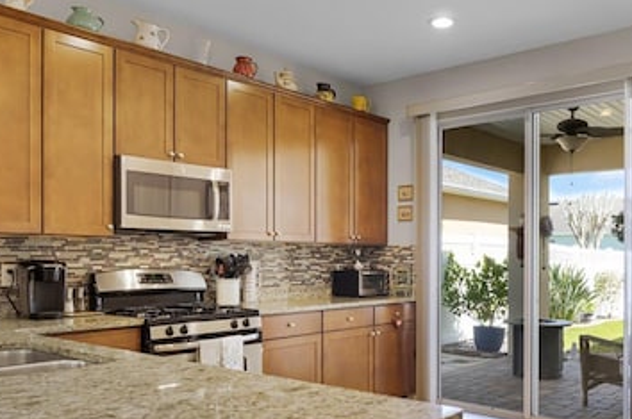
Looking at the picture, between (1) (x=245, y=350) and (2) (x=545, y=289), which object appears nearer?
(1) (x=245, y=350)

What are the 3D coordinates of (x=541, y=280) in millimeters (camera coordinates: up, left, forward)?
(-505, -1599, 4179)

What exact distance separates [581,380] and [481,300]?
939 mm

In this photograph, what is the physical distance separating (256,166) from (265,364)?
1296 mm

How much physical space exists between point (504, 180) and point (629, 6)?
1.45m

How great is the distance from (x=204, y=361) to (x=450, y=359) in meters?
2.22

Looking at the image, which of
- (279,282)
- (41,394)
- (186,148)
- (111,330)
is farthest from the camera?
(279,282)

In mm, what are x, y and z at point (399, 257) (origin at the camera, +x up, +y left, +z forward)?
(-398, -684, 4946)

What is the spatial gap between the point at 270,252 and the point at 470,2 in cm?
222

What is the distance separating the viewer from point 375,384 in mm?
4379

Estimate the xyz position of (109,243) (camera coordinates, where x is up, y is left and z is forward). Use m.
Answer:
(-0.21, 1.21, 3.75)

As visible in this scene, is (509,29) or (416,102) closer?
(509,29)

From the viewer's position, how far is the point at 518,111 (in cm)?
432

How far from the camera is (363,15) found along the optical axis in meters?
3.74

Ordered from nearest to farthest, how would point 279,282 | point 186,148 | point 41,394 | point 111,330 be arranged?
point 41,394
point 111,330
point 186,148
point 279,282

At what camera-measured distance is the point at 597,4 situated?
3439 mm

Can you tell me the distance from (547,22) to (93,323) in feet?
10.1

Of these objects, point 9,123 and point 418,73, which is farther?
point 418,73

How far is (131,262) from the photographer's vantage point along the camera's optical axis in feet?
12.5

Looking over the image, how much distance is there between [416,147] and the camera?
485cm

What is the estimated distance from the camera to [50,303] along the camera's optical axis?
10.6ft

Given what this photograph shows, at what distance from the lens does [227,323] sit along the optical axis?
3499 mm

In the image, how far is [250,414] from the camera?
114 centimetres
